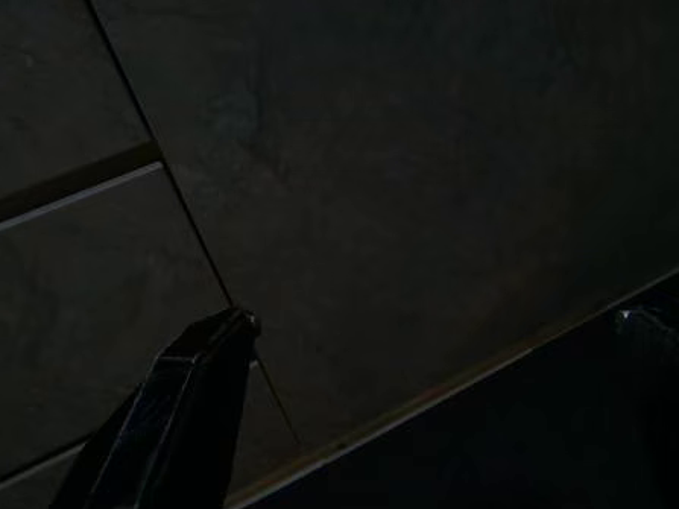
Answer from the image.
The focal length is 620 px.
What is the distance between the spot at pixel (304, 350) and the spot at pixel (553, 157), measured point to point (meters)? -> ~0.322 m
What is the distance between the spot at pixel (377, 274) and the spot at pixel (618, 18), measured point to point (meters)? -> ~0.317 m
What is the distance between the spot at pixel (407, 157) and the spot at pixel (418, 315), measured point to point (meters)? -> ~0.239 m
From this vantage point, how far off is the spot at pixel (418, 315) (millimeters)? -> 704 mm or so.
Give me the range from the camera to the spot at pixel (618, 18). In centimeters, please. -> Its depth is about 51.6 cm.
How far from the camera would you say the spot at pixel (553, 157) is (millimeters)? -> Looks like 610 mm.
